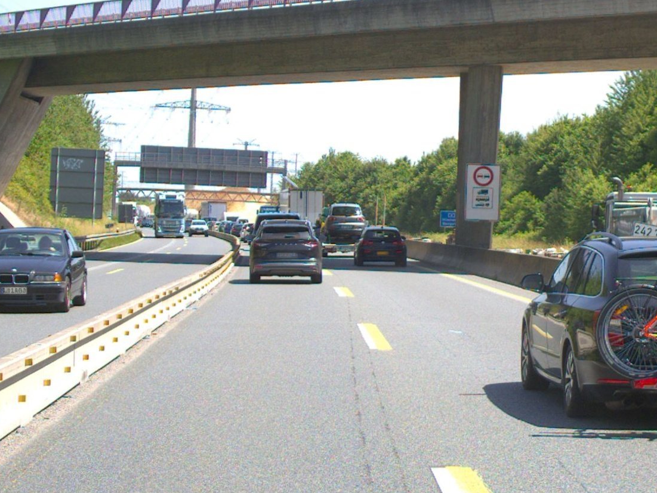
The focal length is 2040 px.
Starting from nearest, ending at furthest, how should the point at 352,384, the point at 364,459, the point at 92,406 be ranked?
the point at 364,459
the point at 92,406
the point at 352,384

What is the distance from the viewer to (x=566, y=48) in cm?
7054

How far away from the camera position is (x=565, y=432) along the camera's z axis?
1488 cm

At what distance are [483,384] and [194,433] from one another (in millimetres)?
5323

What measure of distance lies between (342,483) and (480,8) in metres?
57.6

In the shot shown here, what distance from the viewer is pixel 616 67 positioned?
74890mm

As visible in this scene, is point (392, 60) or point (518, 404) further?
point (392, 60)

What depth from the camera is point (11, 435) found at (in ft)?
44.1

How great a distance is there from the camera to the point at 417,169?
71576mm

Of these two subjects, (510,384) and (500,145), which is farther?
(500,145)

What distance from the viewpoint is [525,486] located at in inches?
472

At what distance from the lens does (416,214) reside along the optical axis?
237 feet

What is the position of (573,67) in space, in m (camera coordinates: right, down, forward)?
(9.02, -6.54, 75.29)

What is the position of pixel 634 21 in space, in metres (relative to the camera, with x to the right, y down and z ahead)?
(10.13, -7.41, 67.60)

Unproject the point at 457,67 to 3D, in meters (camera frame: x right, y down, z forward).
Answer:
(4.92, -6.75, 77.75)

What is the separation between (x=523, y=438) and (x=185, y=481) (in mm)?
3422

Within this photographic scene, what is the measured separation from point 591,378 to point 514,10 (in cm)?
5254

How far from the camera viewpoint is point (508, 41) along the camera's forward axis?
72836 millimetres

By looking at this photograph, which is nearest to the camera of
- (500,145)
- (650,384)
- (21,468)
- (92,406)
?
(21,468)

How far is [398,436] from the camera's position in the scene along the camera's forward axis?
1464 centimetres

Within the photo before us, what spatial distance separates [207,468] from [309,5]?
65.0m

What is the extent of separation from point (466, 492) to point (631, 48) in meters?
57.7

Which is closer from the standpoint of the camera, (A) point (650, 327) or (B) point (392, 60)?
(A) point (650, 327)
